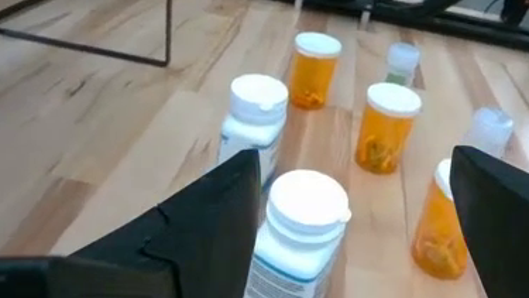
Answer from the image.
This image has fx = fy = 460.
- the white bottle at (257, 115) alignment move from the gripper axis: 5 centimetres left, 6 centimetres down.
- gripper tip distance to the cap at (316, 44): 34 centimetres.
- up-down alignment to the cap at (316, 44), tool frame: 5 centimetres down.
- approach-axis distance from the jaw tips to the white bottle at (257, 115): 18 centimetres.
